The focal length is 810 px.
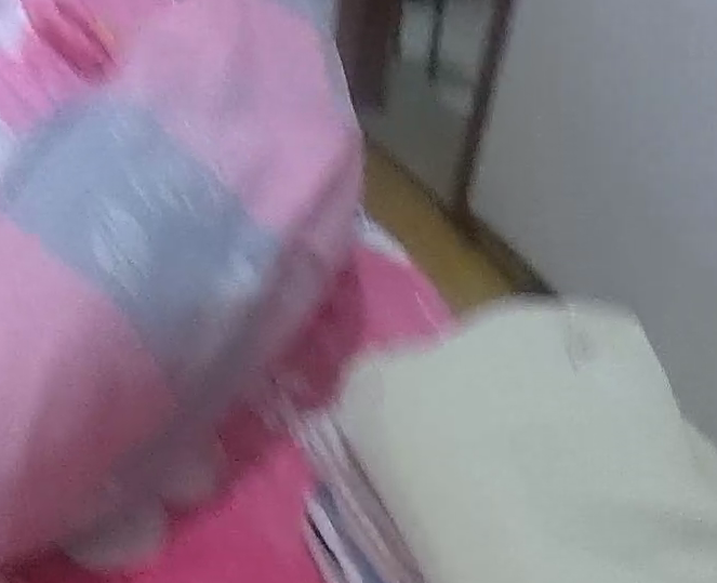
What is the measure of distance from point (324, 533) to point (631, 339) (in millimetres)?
263

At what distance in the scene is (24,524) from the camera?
466 mm

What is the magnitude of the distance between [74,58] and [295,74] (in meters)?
0.194

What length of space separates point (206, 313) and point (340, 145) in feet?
0.644

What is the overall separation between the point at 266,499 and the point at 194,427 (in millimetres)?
105

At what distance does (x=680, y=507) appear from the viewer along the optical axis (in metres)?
0.442

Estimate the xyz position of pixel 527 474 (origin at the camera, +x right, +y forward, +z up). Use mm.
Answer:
(93, 433, -100)

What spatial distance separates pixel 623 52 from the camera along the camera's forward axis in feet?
4.947

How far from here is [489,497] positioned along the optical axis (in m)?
0.417

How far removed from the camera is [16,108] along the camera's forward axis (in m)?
0.580

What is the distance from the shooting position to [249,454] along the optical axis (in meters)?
0.717

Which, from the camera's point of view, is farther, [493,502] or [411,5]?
[411,5]

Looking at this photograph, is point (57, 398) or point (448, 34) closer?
point (57, 398)

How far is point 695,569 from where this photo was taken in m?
0.417

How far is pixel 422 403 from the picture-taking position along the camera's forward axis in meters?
0.460

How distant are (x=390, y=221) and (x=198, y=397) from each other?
1548 millimetres

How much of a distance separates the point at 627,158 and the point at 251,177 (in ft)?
3.732

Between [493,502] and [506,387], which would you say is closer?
[493,502]

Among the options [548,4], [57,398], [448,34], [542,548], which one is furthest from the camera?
[448,34]

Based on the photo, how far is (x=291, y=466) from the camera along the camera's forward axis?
28.10 inches

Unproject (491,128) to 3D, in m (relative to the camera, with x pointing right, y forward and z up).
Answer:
(0.312, 1.933, 0.405)

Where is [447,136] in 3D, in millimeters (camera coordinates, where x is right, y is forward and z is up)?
(278, 2610, 511)

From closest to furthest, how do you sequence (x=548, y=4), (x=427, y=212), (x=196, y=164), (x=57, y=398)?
(x=57, y=398) → (x=196, y=164) → (x=548, y=4) → (x=427, y=212)
